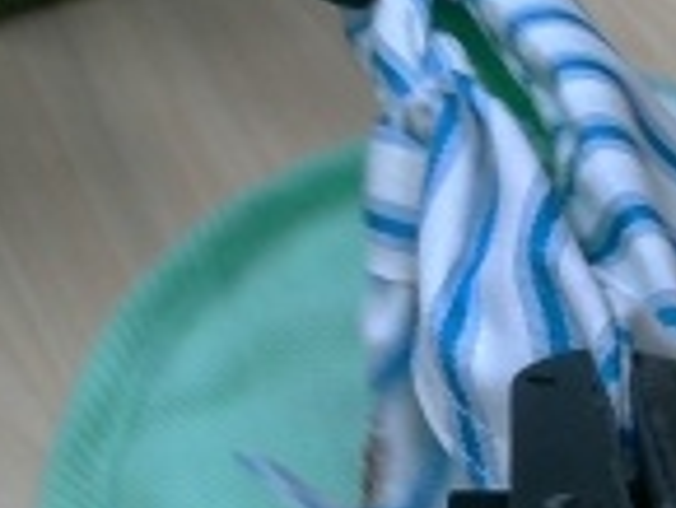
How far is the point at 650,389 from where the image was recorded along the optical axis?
89mm

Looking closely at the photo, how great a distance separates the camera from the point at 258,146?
0.279 meters

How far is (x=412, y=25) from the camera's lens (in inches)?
6.45

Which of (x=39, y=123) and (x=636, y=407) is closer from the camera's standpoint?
(x=636, y=407)

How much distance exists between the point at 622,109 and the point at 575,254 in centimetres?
2.3

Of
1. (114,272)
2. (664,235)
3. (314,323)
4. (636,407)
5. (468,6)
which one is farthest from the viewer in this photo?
(114,272)

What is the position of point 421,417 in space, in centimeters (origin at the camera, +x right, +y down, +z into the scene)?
(1.1, 2.1, 12.8)

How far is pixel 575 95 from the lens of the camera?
0.127 metres

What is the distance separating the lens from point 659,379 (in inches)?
3.56

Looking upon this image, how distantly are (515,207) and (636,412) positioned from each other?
0.043 m

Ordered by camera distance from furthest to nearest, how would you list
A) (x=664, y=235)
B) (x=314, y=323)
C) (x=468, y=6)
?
(x=314, y=323) > (x=468, y=6) > (x=664, y=235)

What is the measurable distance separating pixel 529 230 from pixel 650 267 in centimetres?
1.8

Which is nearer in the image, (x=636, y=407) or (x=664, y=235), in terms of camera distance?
(x=636, y=407)

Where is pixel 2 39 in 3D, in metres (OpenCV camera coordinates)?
(-0.100, -0.064, 0.338)

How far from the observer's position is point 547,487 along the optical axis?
0.242 ft

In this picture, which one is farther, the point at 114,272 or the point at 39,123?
the point at 39,123

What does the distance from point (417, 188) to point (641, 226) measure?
3.4 cm

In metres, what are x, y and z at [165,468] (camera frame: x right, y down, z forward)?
(-0.034, 0.044, 0.211)

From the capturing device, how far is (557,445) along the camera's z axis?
8.0 cm

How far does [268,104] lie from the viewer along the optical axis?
29.1 cm

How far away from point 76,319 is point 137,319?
0.055ft

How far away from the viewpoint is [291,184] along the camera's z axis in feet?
0.848
